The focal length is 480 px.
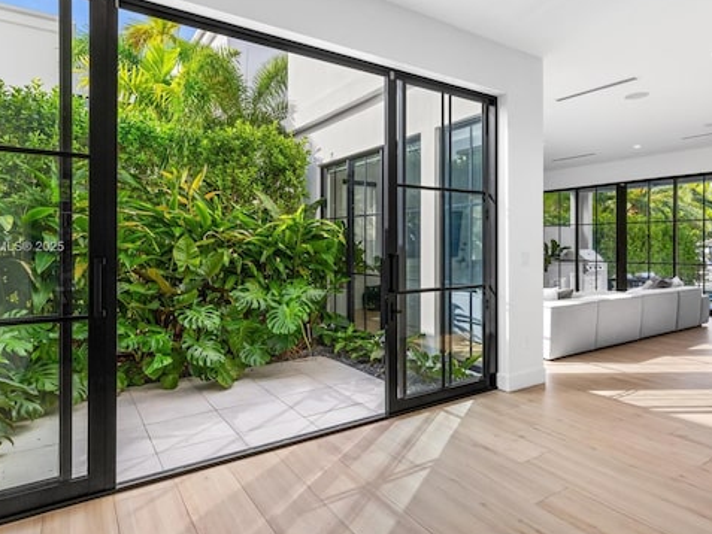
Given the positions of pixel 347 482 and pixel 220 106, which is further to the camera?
pixel 220 106

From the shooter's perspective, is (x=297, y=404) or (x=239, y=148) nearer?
(x=297, y=404)

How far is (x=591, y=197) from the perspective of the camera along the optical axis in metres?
9.89

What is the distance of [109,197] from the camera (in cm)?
228

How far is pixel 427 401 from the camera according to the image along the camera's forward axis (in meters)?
3.58

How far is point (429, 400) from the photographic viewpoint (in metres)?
3.59

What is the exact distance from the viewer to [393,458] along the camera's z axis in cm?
275

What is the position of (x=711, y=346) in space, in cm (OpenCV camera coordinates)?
(418, 93, 573)

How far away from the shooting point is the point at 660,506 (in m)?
2.27

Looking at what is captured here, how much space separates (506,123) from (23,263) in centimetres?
339

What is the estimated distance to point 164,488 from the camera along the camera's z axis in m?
2.43

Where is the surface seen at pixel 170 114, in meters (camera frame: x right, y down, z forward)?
(-2.33, -1.93, 5.92)

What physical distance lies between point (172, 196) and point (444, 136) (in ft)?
7.97

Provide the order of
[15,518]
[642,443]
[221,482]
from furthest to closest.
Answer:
[642,443], [221,482], [15,518]

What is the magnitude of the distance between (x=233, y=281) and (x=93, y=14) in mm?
2659

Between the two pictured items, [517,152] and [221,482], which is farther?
[517,152]

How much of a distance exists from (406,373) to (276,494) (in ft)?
4.53

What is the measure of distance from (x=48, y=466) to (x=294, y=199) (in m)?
4.53

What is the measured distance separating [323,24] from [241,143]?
3.35 meters

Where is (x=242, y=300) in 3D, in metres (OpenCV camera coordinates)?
(-1.03, 0.30, 4.36)

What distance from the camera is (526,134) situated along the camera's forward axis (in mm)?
3952

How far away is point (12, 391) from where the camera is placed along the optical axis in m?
2.12

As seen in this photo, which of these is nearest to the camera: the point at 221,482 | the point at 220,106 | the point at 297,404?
the point at 221,482
